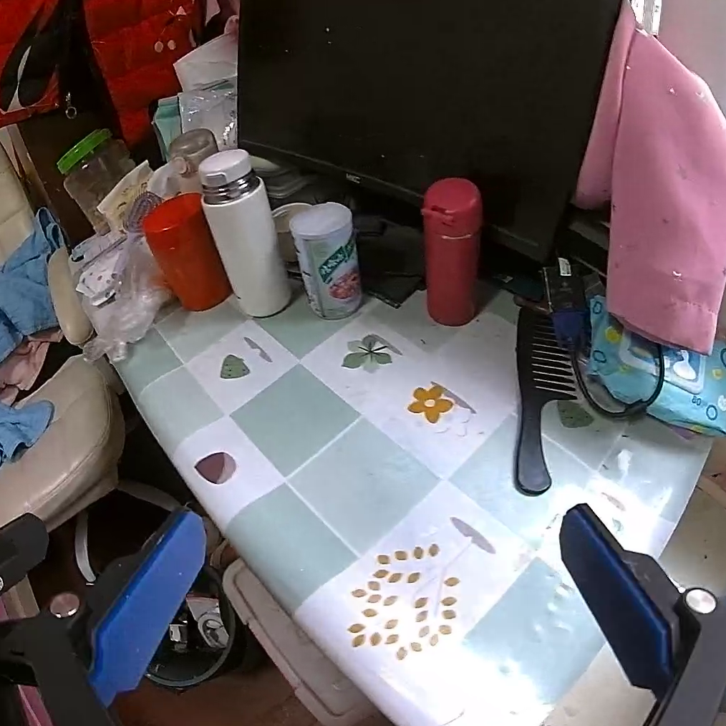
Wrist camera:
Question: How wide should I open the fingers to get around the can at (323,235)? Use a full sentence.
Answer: The physical width of the can at (323,235) comes out to 6.2 centimetres.

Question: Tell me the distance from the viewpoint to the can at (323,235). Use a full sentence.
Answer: The can at (323,235) has a depth from the camera of 41.8 centimetres.

